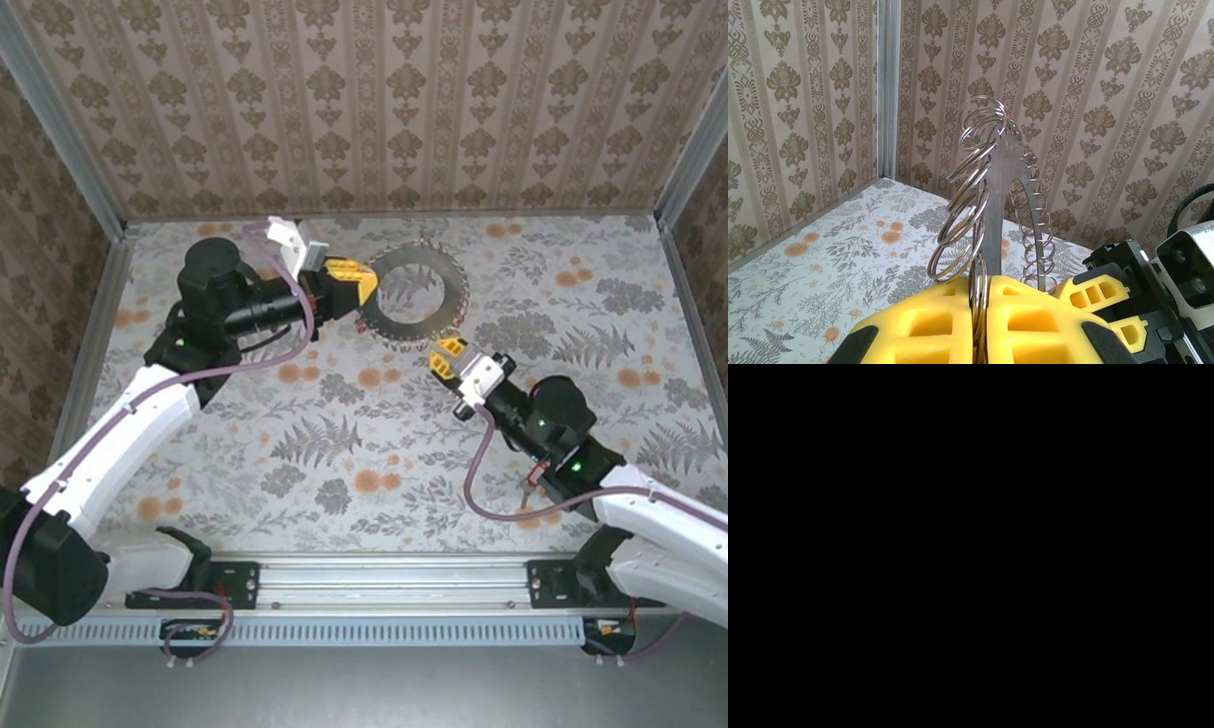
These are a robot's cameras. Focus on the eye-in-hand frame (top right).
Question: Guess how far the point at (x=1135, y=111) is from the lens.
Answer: The range from the camera to the point at (x=1135, y=111) is 24.4 inches.

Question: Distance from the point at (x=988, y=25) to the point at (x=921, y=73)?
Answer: The actual distance between the point at (x=921, y=73) and the point at (x=988, y=25) is close to 8.3 inches.

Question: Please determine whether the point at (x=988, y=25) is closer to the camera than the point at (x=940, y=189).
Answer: Yes.

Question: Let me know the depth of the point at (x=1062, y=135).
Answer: Seen from the camera, the point at (x=1062, y=135) lies at a depth of 27.4 inches.

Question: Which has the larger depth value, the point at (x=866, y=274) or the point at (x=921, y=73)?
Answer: Of the point at (x=866, y=274) and the point at (x=921, y=73), the one farther from the camera is the point at (x=921, y=73).

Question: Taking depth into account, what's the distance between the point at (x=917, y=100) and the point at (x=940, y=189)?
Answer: The point at (x=917, y=100) and the point at (x=940, y=189) are 10.4 inches apart.

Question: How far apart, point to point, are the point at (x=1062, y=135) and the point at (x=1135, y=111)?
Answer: The point at (x=1062, y=135) and the point at (x=1135, y=111) are 6.2 inches apart.

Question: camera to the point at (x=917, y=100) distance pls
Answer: The range from the camera to the point at (x=917, y=100) is 31.4 inches.

